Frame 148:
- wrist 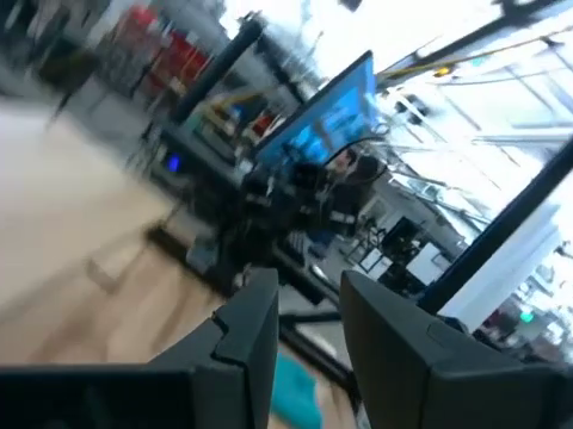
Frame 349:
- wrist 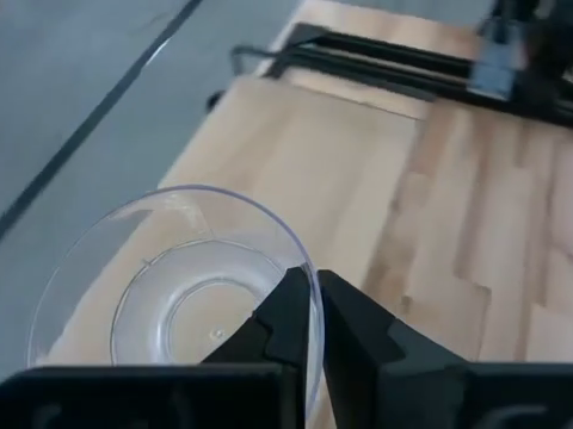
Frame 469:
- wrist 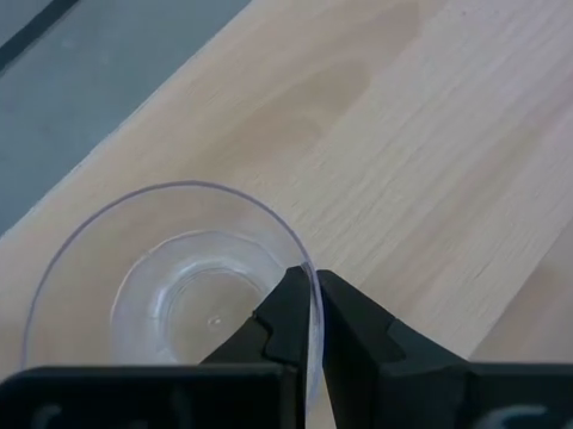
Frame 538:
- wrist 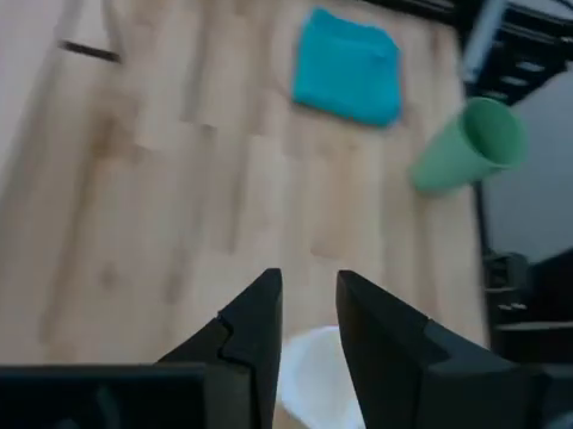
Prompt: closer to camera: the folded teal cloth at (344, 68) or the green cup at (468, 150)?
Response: green cup

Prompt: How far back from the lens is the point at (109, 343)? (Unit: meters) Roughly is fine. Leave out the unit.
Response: 0.4

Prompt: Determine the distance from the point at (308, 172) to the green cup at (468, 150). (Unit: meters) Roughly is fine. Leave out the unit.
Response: 0.2

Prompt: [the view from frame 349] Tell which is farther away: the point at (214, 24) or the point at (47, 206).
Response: point at (214, 24)

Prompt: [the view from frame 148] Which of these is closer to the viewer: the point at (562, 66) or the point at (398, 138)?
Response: point at (562, 66)

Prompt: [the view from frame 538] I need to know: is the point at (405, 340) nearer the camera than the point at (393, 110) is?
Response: Yes.

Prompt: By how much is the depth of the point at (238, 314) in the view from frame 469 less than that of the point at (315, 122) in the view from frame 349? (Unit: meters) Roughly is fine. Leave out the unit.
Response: 0.2

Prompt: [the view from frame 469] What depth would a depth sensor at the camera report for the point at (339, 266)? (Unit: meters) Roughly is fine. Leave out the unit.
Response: 0.2

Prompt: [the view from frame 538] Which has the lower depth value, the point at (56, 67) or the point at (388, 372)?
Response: point at (388, 372)

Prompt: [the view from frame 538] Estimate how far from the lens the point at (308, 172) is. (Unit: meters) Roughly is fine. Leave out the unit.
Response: 0.5

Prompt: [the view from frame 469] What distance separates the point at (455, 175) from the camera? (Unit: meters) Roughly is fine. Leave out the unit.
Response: 0.2

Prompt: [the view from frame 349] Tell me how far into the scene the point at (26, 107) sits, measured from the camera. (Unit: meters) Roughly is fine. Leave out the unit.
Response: 1.8

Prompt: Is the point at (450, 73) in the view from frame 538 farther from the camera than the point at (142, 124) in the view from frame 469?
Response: Yes.

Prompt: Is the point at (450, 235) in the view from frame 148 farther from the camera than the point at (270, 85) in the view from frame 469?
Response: Yes.

